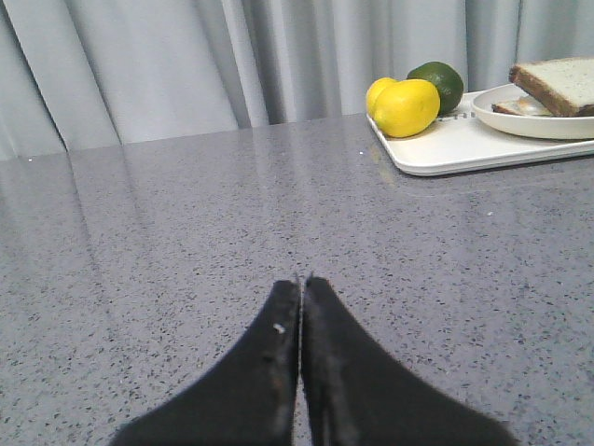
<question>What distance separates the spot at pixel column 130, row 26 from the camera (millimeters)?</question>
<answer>643mm</answer>
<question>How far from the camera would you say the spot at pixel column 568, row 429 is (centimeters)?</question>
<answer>17.5cm</answer>
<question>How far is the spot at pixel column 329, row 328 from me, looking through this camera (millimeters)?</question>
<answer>92mm</answer>
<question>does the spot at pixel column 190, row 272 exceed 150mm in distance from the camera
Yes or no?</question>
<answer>yes</answer>
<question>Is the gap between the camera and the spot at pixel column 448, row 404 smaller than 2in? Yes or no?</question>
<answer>no</answer>
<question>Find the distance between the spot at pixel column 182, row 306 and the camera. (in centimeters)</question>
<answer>28.6cm</answer>
